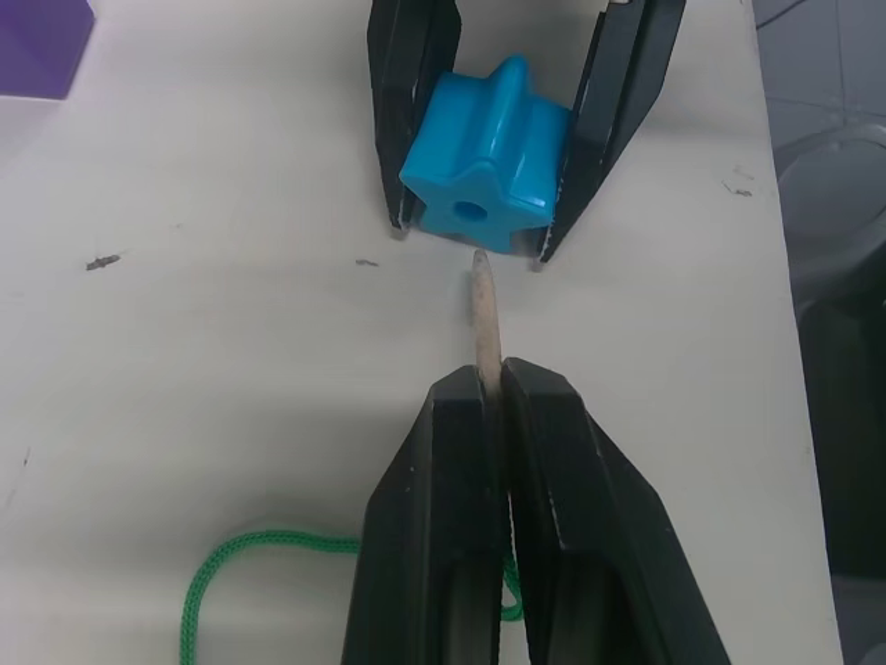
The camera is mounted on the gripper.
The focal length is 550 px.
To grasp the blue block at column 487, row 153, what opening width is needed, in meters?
0.030 meters.
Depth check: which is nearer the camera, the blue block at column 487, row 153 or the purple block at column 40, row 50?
The blue block.
